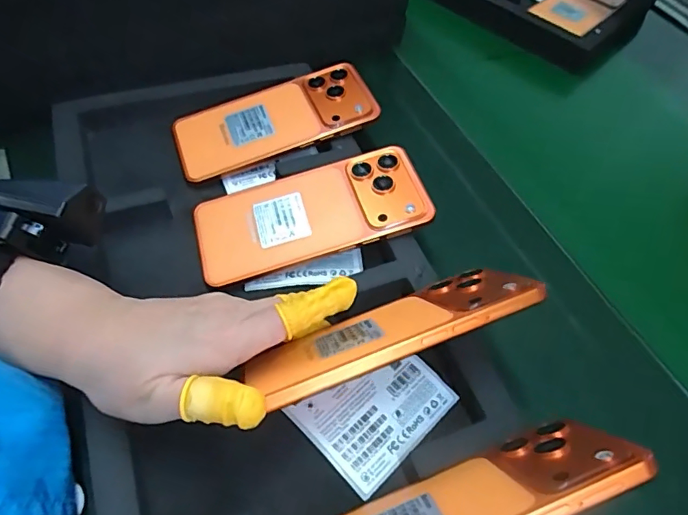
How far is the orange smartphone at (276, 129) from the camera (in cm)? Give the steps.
Opposite edges: (177, 154), (369, 88)
True size across the view: about 16.9 cm
Size in pixels = sqrt((369 - 177)^2 + (154 - 88)^2) = 203 px
Focal length: about 500 px
Distance = focal length * true size / size in pixels = 500 * 16.9 / 203 = 41.6 cm
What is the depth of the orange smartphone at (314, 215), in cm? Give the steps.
Opposite edges: (198, 250), (422, 182)
True size across the view: about 16.8 cm
Size in pixels = sqrt((422 - 198)^2 + (250 - 182)^2) = 234 px
Distance = focal length * true size / size in pixels = 500 * 16.8 / 234 = 35.9 cm
